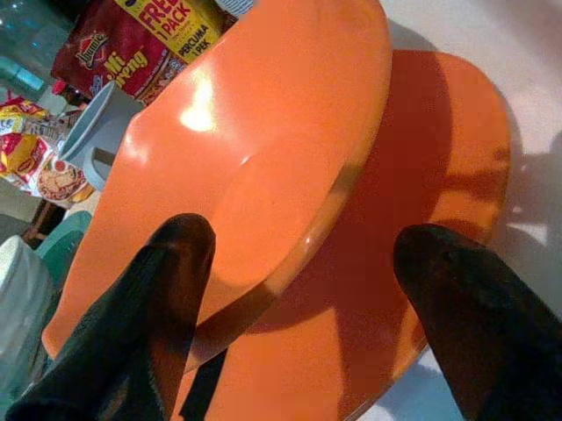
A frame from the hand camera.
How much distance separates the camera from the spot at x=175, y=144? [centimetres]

21.6 cm, roughly.

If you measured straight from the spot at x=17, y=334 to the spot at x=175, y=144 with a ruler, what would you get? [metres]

I get 0.185 m.

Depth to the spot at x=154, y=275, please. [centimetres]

Its depth is about 6.9 cm.

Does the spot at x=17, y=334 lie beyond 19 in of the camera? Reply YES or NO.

NO

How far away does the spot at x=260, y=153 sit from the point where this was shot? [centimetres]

The depth is 20.1 cm.

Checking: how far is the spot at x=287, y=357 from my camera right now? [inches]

Approximately 4.8 in.

